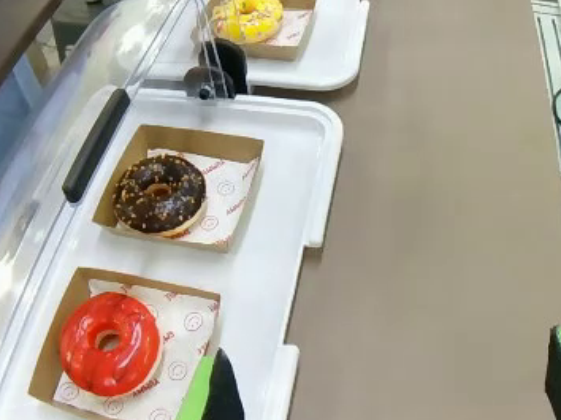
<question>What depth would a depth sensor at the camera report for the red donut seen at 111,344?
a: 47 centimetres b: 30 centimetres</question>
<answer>a: 47 centimetres</answer>
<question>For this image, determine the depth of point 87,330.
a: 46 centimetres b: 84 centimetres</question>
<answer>a: 46 centimetres</answer>
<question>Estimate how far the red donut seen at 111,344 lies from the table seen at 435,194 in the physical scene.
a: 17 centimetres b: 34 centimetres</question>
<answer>b: 34 centimetres</answer>
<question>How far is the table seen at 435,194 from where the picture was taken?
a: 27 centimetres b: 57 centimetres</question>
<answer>b: 57 centimetres</answer>
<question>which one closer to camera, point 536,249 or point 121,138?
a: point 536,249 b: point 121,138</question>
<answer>a: point 536,249</answer>
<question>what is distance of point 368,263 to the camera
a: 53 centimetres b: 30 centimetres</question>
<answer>a: 53 centimetres</answer>
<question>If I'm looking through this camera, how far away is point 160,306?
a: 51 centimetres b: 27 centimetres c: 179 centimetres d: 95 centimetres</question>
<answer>a: 51 centimetres</answer>
